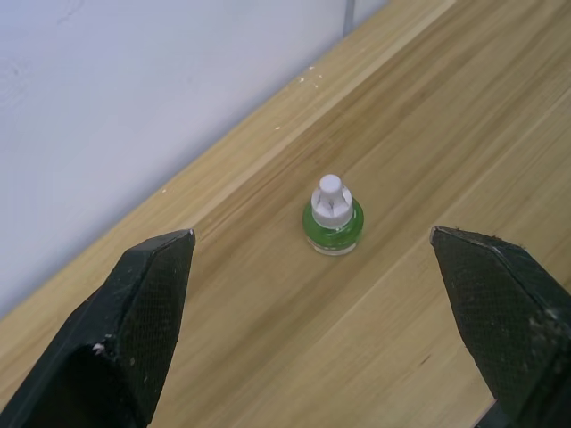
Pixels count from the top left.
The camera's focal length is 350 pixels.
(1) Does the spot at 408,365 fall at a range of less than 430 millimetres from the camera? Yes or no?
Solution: Yes.
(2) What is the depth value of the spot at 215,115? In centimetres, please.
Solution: ~39.9 centimetres.
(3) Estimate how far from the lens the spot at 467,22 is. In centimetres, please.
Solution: ~38.7 centimetres.
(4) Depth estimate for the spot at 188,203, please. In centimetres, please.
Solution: ~35.4 centimetres.
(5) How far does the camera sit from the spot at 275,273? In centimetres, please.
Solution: ~30.2 centimetres.
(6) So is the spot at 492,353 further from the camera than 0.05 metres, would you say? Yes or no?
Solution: Yes.
